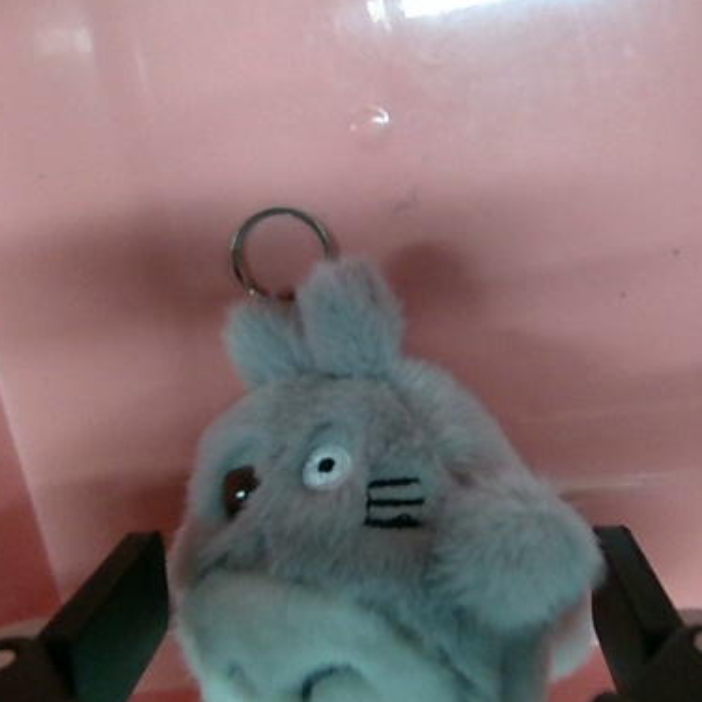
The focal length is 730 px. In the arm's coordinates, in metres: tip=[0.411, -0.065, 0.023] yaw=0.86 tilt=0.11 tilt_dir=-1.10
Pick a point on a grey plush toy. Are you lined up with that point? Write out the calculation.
Grey plush toy: pixel (378, 566)
Where the gripper would land: (378, 542)
Error right in the picture ≈ 0.003 m
Error up in the picture ≈ 0.017 m, after correcting for the viewing angle (in raw pixels, the point is below the landing spot)
Picture right, in the arm's axes = (cos(yaw), sin(yaw)) = (cos(0.86), sin(0.86)) = (0.652, 0.758)
Picture up, in the arm's axes = (-sin(yaw), cos(yaw)) = (-0.758, 0.652)
Move = error right × picture right + error up × picture up = 0.003 × (0.652, 0.758) + 0.017 × (-0.758, 0.652) = (-0.011, 0.013) m
New position = tip + move = (0.411, -0.065) + (-0.011, 0.013) = (0.400, -0.052) m
Length of the move = √((-0.011)² + 0.013²) = 0.017 m
Lined up (within 0.02 m)? 0.017 < 0.02, so yes
